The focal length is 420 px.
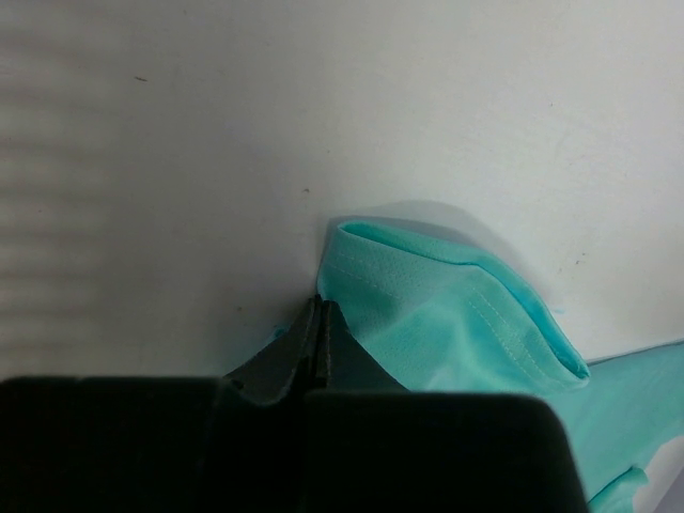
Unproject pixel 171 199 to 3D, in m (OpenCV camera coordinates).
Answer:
(-0.047, -0.017, 0.115)

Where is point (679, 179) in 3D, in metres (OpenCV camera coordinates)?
(0.202, -0.048, 0.246)

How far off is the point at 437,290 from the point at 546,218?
0.238 ft

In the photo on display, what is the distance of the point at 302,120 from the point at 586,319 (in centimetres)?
23.0

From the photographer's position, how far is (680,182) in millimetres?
249

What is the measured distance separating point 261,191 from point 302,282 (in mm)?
36

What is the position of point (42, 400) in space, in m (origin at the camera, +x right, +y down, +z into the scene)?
(-0.023, 0.011, 0.032)

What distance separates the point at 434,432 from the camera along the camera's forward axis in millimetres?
31

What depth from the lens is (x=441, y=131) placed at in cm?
14.9

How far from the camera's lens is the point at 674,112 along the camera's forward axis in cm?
21.6

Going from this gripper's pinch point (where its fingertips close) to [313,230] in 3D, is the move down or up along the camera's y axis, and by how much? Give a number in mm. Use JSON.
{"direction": "up", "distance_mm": 27}

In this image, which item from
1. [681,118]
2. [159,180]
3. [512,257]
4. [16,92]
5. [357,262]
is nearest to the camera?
[16,92]

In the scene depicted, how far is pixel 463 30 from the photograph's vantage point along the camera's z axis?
13.7cm

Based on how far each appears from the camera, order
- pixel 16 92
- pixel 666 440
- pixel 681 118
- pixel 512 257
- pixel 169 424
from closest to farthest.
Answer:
pixel 169 424 → pixel 16 92 → pixel 512 257 → pixel 681 118 → pixel 666 440

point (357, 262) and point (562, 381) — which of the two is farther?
point (562, 381)

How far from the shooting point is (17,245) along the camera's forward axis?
103mm

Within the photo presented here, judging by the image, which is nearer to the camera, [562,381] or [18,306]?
[18,306]

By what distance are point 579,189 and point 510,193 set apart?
50 millimetres

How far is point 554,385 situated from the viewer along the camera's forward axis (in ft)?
0.76

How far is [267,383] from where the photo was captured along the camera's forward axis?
76 millimetres

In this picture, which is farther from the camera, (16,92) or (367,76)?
(367,76)

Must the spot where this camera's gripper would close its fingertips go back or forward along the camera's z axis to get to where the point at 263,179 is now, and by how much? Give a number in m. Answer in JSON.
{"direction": "back", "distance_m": 0.024}

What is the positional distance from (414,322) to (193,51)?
124 millimetres

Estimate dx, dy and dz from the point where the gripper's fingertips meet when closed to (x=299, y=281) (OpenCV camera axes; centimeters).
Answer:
(-0.8, -1.0, -0.4)

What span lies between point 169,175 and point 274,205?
1.24 inches

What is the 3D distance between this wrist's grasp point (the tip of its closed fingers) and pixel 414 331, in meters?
0.05

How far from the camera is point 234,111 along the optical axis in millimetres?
114
